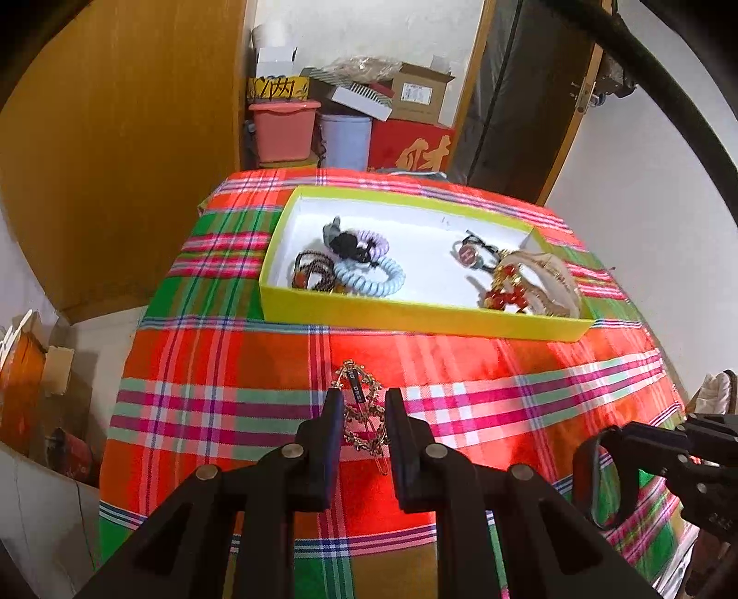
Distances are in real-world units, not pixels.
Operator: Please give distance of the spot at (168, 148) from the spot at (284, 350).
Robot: approximately 0.624 meters
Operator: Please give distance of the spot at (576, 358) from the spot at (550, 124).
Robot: approximately 2.023 meters
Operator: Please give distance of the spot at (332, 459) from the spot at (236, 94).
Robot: approximately 0.687 meters
